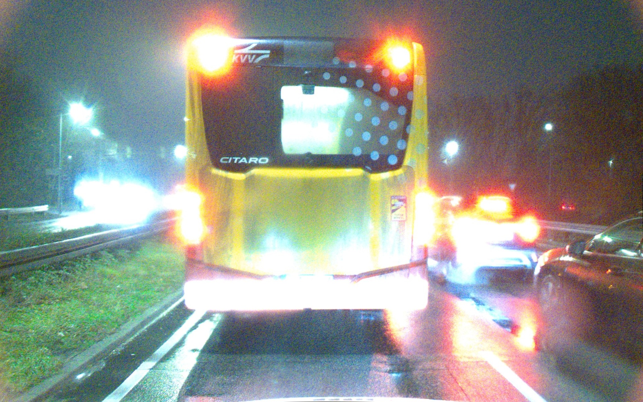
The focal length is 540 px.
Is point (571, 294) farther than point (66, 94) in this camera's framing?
No

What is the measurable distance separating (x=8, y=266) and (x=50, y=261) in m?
1.07

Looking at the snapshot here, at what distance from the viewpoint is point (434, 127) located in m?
5.47

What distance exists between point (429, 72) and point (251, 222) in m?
2.29

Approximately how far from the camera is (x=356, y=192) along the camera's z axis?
535 cm

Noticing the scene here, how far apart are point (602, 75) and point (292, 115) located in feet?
116

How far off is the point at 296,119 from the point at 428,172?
1419 millimetres

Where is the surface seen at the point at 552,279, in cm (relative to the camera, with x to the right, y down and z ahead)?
(281, 97, 674)

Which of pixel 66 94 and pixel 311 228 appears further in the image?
pixel 66 94

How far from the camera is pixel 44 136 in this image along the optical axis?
37.2 metres

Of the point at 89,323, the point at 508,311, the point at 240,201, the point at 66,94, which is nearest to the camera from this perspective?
the point at 240,201

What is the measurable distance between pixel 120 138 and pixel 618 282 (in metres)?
68.5

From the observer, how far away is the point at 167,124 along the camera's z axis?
5.30 meters

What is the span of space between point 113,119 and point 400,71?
216 ft

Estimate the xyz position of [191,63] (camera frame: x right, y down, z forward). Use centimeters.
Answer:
(-133, -126, 532)

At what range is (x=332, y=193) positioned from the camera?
5.39 meters

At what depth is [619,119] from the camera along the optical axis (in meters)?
34.8

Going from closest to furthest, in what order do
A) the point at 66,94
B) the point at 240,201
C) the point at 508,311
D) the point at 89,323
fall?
the point at 240,201 < the point at 89,323 < the point at 508,311 < the point at 66,94

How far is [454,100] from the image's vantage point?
17.0 ft

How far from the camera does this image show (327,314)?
534 cm

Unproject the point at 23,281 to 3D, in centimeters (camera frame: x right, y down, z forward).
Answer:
(-377, 99, 672)

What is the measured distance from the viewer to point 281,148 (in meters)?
5.39

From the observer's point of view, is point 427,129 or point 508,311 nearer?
point 427,129
